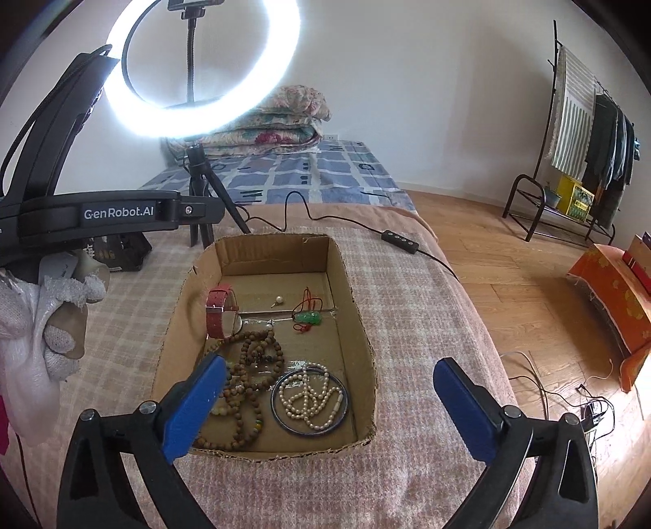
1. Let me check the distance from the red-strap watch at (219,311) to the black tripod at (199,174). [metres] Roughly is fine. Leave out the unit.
0.20
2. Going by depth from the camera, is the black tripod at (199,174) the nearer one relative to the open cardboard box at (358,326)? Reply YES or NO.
NO.
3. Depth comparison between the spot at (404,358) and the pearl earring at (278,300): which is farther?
pearl earring at (278,300)
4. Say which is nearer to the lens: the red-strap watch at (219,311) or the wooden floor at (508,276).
red-strap watch
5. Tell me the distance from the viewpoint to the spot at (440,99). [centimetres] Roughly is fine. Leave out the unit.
117
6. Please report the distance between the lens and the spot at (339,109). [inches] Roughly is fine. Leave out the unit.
50
